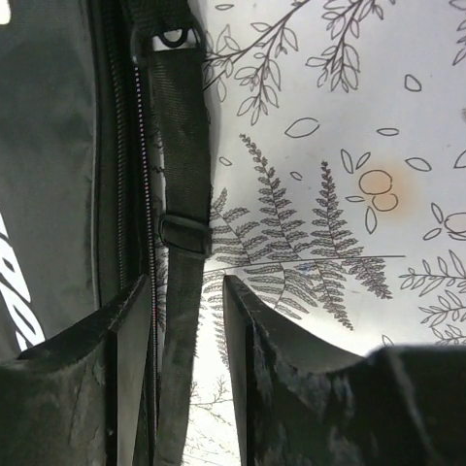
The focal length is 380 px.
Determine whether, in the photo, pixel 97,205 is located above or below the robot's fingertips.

Above.

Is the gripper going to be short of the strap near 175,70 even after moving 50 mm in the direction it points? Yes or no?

No.

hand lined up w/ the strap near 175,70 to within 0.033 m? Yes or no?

No.

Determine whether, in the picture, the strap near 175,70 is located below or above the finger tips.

Above.

